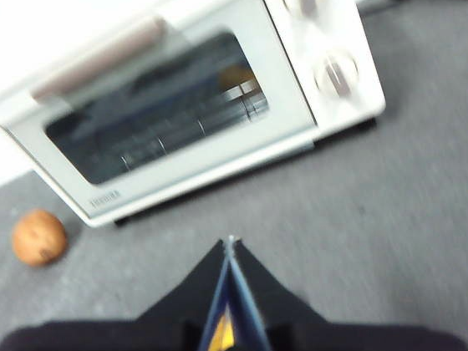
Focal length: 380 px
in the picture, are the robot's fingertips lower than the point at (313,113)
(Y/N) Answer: Y
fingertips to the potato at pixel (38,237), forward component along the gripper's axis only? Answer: 30.1 cm
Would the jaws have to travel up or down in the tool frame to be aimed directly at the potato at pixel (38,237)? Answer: Down
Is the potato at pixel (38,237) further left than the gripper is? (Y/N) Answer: Y
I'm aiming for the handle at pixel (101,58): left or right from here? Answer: Left
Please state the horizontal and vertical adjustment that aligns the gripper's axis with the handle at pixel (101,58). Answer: Left 10.9 cm and up 4.9 cm
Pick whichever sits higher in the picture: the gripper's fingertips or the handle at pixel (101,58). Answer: The handle at pixel (101,58)
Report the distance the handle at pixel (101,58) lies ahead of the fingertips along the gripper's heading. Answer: 21.6 cm
